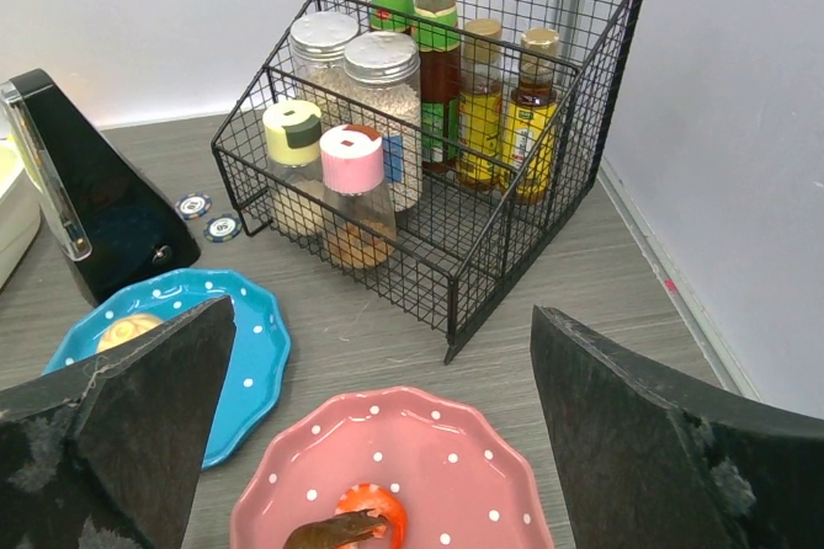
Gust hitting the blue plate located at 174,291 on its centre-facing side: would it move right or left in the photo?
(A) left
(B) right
A
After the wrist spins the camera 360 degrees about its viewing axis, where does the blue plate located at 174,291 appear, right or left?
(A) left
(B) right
A
